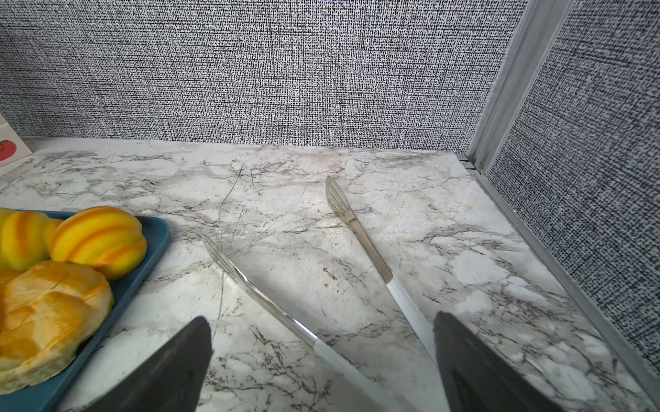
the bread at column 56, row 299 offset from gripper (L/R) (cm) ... 18.6 to the left
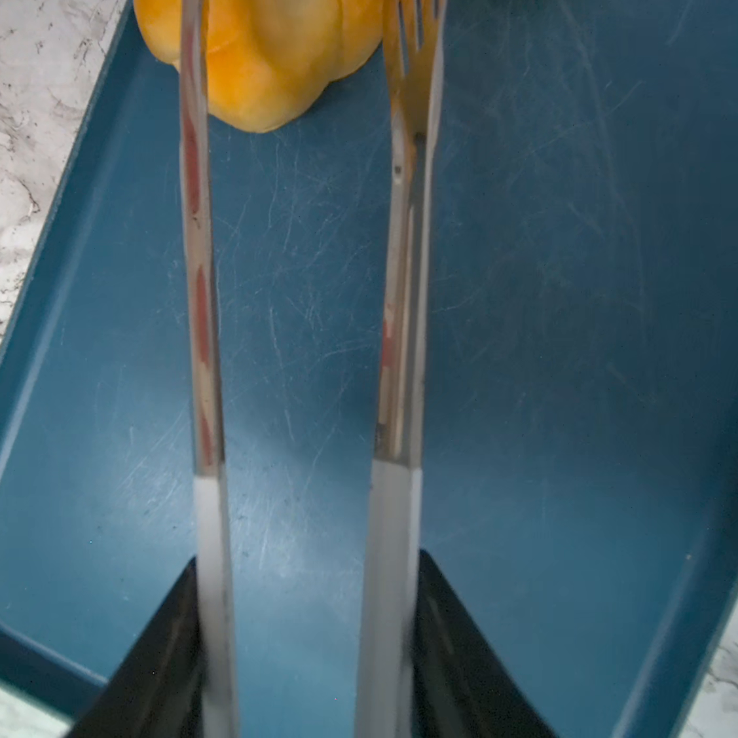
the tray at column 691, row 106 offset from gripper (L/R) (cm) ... 13.7 to the right
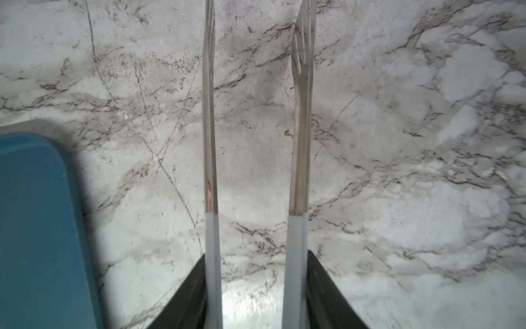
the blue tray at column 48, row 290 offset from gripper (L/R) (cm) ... 17.1 to the left
